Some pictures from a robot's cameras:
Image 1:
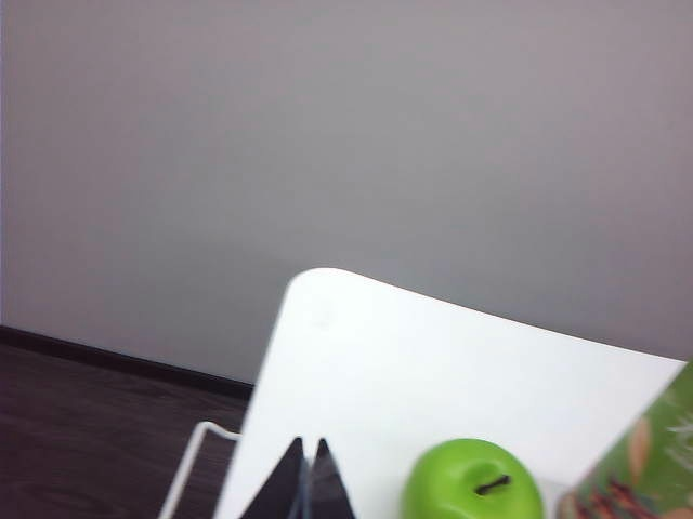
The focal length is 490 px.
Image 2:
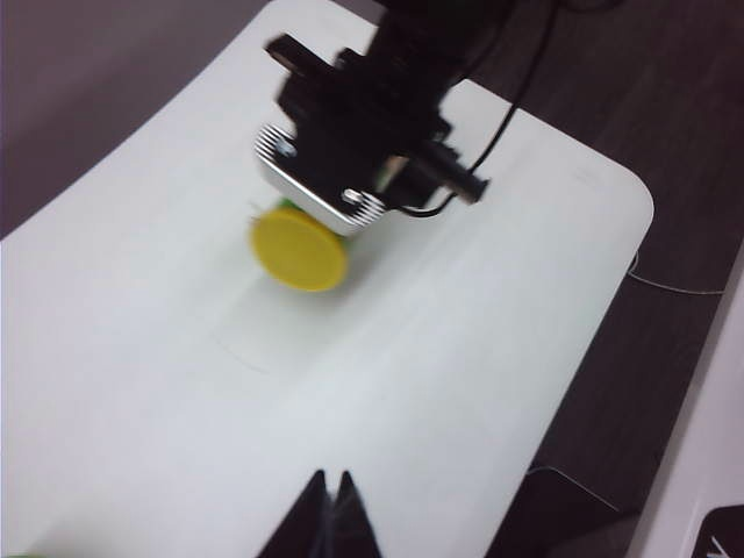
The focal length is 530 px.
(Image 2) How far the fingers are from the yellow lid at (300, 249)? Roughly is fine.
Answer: 25 cm
